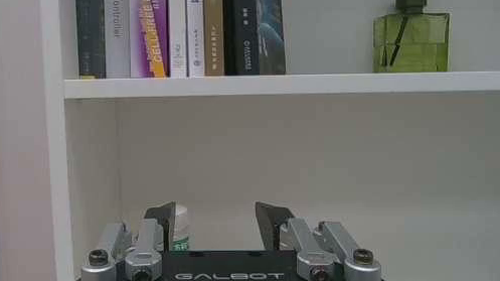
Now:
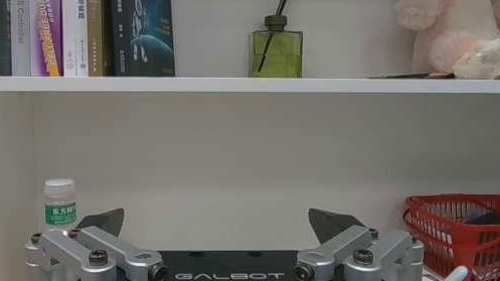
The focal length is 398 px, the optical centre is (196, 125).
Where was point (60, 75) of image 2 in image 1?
[166, 75]
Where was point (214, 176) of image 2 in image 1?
[331, 193]
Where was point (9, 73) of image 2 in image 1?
[103, 74]
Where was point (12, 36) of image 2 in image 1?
[106, 29]
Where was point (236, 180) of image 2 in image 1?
[357, 198]
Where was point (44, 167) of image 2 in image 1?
[131, 184]
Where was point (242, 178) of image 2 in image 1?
[365, 195]
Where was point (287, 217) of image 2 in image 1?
[419, 242]
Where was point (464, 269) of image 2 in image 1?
out of view
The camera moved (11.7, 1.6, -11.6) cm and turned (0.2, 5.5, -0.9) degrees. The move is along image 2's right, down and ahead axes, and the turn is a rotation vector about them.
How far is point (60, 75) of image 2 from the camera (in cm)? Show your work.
In image 1: (166, 75)
Lens distortion: small
With the camera's turn undone = (166, 75) rotated by (-0.2, -5.5, 0.9) degrees = (128, 75)
Shift in x = 128 − 60 = 68 px
Pixels from centre = 128 − 196 = -68 px
Depth = (focal length × move right − pixels from centre × move ahead) ÷ shift = (398 × 11.7 − (-68) × (-11.6)) ÷ 68 = (4656.6 − 788.8) ÷ 68 = 3867.8 ÷ 68 = 56.9 cm
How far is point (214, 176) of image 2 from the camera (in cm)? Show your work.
In image 1: (331, 193)
Lens distortion: small
With the camera's turn undone = (331, 193) rotated by (-0.2, -5.5, 0.9) degrees = (289, 194)
Shift in x = 289 − 214 = 75 px
Pixels from centre = 289 − 196 = 93 px
Depth = (focal length × move right − pixels from centre × move ahead) ÷ shift = (398 × 11.7 − 93 × (-11.6)) ÷ 75 = (4656.6 − (-1078.8)) ÷ 75 = 5735.4 ÷ 75 = 76.5 cm
